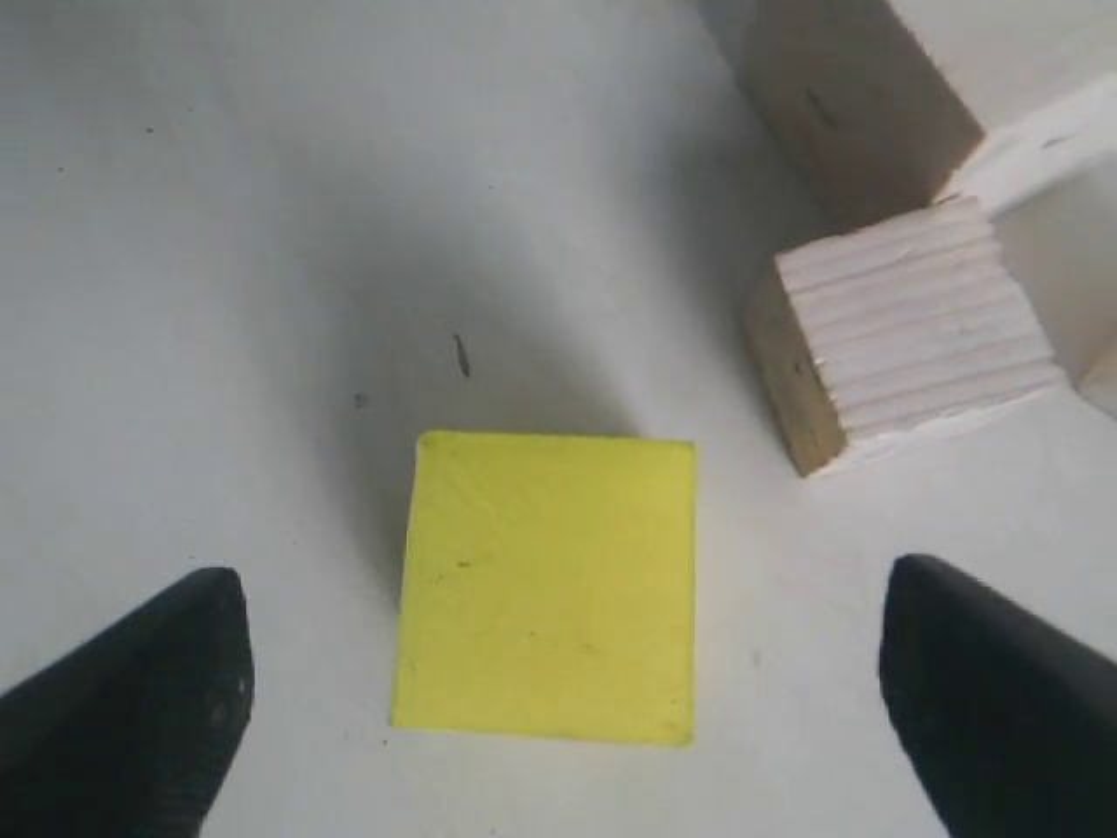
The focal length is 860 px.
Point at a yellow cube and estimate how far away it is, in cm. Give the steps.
Pixel: (548, 618)
Edge pixels: (541, 736), (562, 437)
Apparent size = √((562 - 541)² + (736 - 437)²) = 300 px
Physical size ≈ 6.0 cm
Depth = focal length · physical size / apparent size = 860 · 6.0 / 300 = 17.2 cm
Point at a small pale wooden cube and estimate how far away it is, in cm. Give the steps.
Pixel: (894, 332)
Edge pixels: (766, 381), (1020, 288)
Apparent size = √((1020 - 766)² + (381 - 288)²) = 270 px
Physical size ≈ 6.5 cm
Depth = focal length · physical size / apparent size = 860 · 6.5 / 270 = 20.7 cm
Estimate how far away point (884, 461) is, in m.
0.238
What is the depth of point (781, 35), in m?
0.239
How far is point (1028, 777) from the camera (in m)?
0.088
